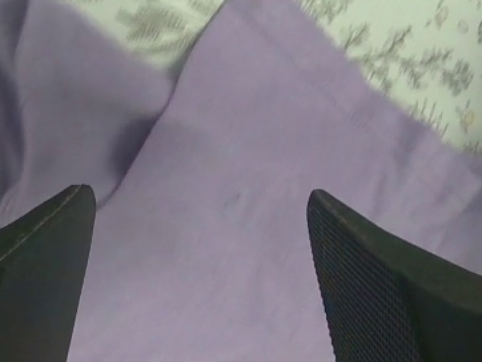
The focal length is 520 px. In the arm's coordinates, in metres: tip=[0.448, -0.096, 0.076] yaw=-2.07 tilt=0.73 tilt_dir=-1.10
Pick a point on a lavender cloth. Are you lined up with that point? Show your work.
Lavender cloth: pixel (201, 352)
Going straight down, the gripper lands at: (147, 158)
Error right in the picture ≈ 0.033 m
Error up in the picture ≈ -0.111 m
Picture right, in the arm's axes = (cos(yaw), sin(yaw)) = (cos(-2.07), sin(-2.07)) = (-0.479, -0.878)
Picture up, in the arm's axes = (-sin(yaw), cos(yaw)) = (0.878, -0.479)
Move = error right × picture right + error up × picture up = 0.033 × (-0.479, -0.878) + (-0.111) × (0.878, -0.479) = (-0.113, 0.024) m
Goal = tip + move = (0.448, -0.096) + (-0.113, 0.024) = (0.335, -0.072) m
Distance to move = √((-0.113)² + 0.024²) = 0.116 m
Lined up (within 0.02 m)? 0.116 ≥ 0.02, so no
